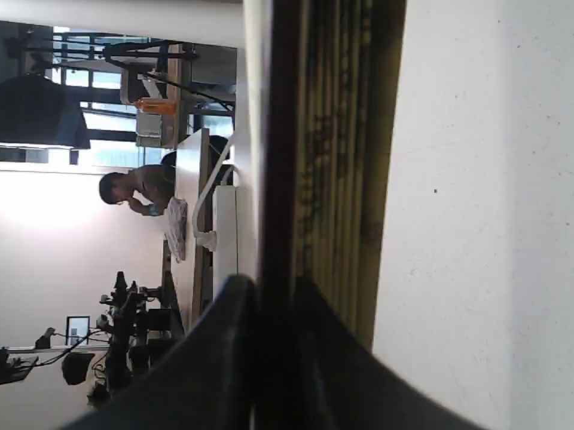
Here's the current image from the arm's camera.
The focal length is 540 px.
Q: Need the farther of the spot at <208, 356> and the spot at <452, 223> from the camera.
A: The spot at <452, 223>.
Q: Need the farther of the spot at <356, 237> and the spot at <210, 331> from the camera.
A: The spot at <356, 237>.
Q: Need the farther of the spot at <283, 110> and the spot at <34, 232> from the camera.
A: The spot at <34, 232>.
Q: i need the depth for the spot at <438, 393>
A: 283 millimetres.
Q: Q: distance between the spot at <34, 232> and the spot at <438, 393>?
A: 4114 millimetres.
